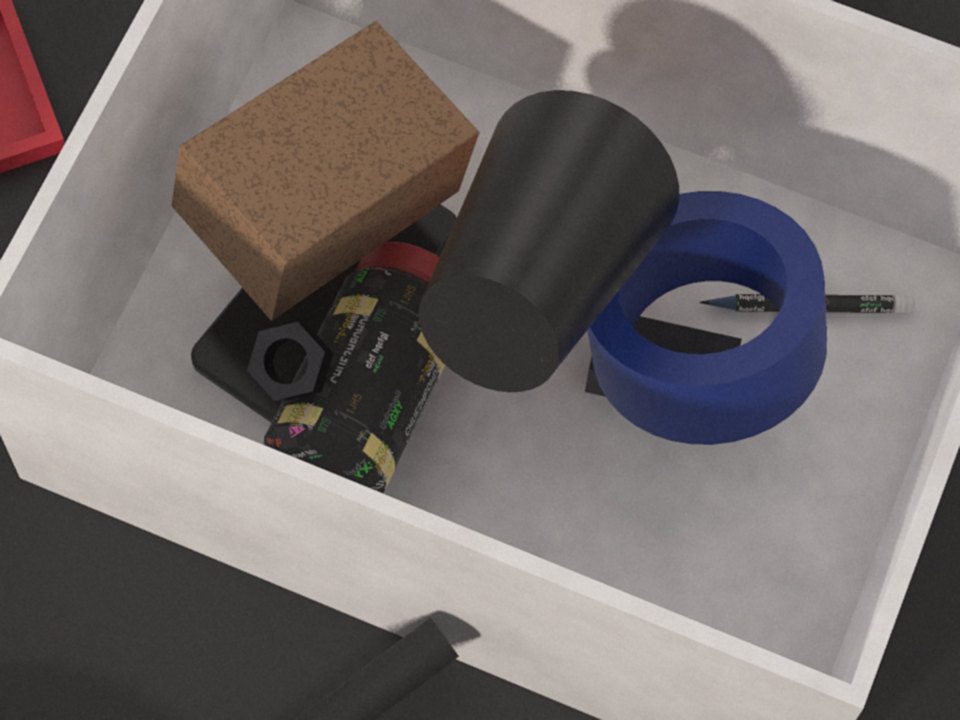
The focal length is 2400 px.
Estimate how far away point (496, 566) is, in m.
0.97
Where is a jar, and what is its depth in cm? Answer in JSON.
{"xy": [366, 372], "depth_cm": 109.8}
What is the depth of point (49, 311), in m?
1.08
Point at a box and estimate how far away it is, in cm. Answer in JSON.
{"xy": [322, 168], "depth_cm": 108.8}
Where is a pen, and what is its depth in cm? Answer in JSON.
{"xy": [832, 303], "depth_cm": 118.8}
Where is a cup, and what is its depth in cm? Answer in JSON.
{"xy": [546, 237], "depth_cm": 99.1}
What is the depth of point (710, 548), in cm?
114.7
